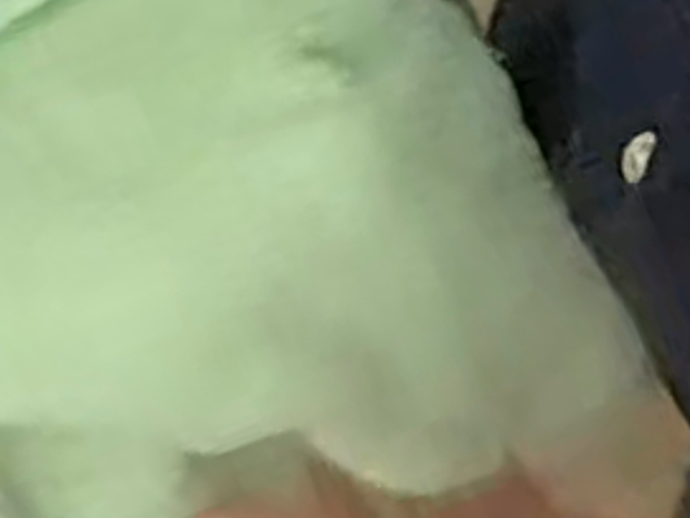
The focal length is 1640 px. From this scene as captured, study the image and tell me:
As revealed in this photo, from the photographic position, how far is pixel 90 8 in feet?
1.213

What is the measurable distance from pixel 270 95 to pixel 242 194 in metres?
0.023

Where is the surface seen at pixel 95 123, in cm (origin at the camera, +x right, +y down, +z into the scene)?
(-5.7, -3.1, 37.3)

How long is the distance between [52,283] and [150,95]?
0.160 ft

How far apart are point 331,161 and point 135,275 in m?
0.052

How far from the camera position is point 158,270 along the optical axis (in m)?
0.371

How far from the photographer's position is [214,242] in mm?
370

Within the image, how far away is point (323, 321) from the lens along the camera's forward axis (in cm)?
37.2

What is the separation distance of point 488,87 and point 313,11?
50 millimetres

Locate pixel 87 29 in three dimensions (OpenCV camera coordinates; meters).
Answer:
(-0.059, -0.053, 0.371)

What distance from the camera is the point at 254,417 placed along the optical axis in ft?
1.223

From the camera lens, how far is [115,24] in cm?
37.1

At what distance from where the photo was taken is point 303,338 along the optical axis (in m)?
0.372

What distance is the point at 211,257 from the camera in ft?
1.214

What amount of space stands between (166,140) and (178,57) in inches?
0.77

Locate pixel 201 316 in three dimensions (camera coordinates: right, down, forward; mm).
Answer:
(-32, 13, 370)

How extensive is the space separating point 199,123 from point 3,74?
0.046 metres

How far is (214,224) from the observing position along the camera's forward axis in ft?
1.213
